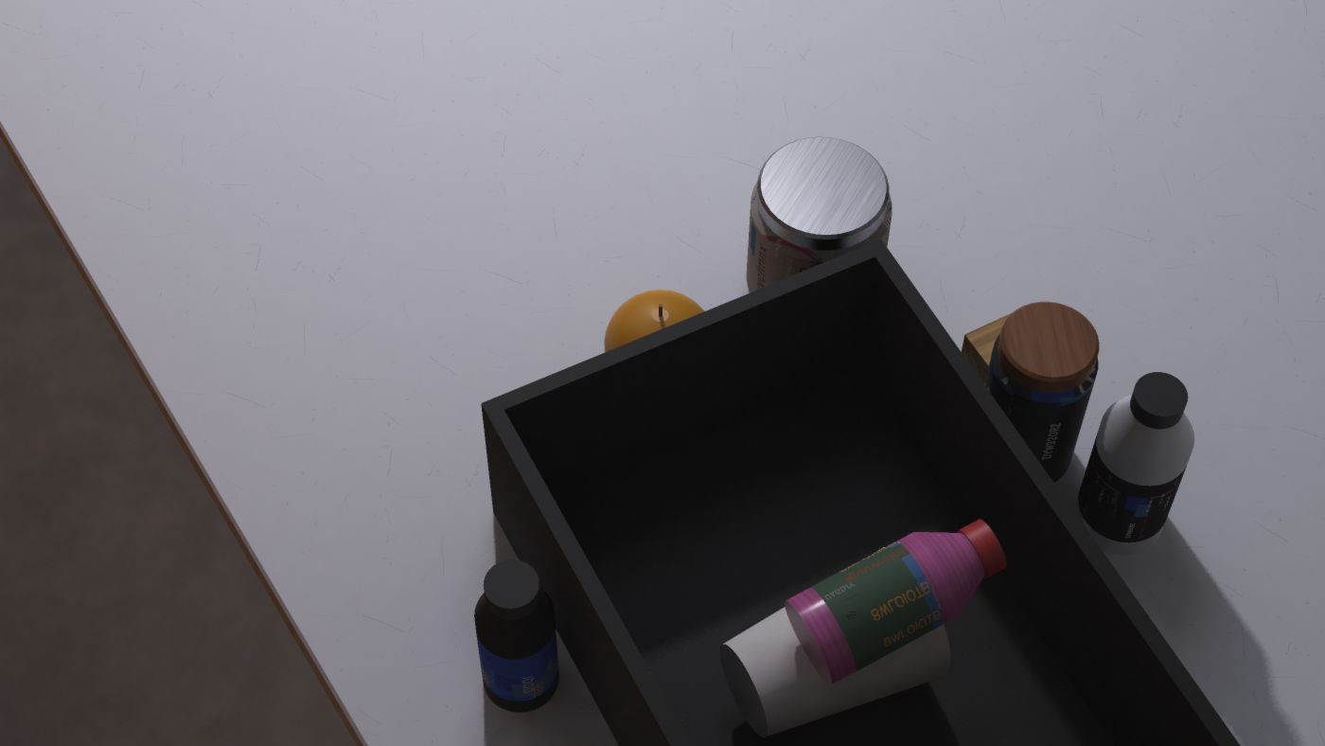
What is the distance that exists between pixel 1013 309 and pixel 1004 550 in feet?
0.66

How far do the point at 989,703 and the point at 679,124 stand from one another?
1.549 ft

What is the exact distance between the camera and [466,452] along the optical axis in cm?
136.9

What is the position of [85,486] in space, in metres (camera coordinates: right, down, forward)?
(-0.548, 0.107, 2.102)

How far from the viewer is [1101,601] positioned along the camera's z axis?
1197 mm

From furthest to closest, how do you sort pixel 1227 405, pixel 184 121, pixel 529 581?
pixel 184 121 > pixel 1227 405 > pixel 529 581

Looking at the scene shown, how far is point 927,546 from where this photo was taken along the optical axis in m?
1.18

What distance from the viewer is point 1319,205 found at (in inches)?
58.39

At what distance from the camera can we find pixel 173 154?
4.928 feet

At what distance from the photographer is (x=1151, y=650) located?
116.2 cm

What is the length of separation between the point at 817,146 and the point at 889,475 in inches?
8.26

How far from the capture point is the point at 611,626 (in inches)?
45.93

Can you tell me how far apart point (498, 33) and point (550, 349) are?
27.6 cm

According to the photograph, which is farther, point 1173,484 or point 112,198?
point 112,198

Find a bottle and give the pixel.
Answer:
(892, 597)

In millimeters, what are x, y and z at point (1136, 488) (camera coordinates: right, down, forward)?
(271, 66, 1268)

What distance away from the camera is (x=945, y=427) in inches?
51.47
